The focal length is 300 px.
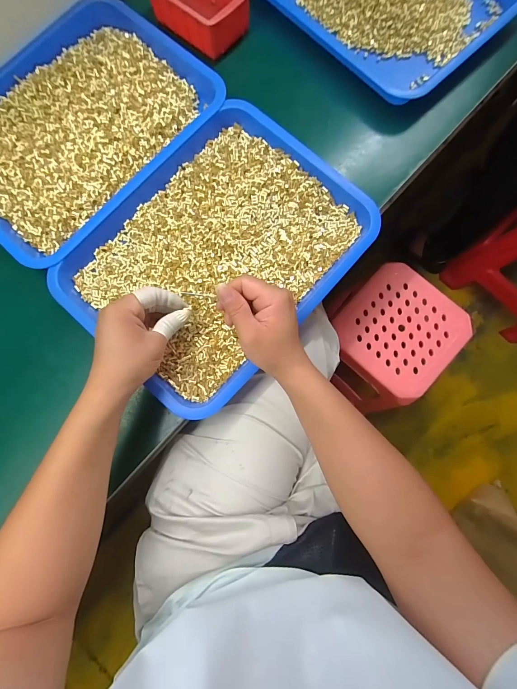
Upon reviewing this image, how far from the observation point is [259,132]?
1.452 feet

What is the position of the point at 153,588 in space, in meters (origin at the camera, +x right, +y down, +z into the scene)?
(-0.128, 0.298, 0.371)

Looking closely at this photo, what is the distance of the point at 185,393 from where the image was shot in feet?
1.297

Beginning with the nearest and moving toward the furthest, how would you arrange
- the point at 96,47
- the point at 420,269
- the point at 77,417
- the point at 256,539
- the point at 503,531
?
1. the point at 77,417
2. the point at 256,539
3. the point at 96,47
4. the point at 503,531
5. the point at 420,269

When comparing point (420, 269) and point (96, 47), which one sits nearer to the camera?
point (96, 47)

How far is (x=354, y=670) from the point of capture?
0.738 feet

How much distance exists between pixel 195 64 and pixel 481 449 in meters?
1.334

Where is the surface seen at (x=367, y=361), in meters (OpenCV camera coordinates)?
(0.272, 0.043, 0.761)

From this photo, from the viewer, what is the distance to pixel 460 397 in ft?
3.721

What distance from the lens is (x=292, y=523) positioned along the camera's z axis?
0.379 meters

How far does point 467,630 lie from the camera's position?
0.770 ft

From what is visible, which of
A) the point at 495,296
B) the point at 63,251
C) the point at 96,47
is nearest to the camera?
the point at 63,251

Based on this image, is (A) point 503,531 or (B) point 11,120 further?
(A) point 503,531

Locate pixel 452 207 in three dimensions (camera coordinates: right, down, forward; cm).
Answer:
(67.0, -47.4, 105.2)

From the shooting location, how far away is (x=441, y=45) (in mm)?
470

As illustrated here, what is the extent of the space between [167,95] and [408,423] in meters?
1.269

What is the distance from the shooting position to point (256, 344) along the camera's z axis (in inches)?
12.30

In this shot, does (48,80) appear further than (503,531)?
No

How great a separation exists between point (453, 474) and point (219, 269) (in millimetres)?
1198

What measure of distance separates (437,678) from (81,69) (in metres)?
0.782

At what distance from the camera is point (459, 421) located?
43.64 inches

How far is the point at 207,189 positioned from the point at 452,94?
40.9 centimetres

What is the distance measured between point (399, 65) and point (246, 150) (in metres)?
0.284
